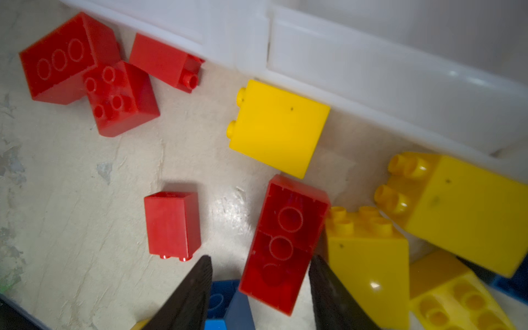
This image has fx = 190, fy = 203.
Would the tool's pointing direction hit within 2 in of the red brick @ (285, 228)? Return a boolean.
true
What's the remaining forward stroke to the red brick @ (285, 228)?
1.0 cm
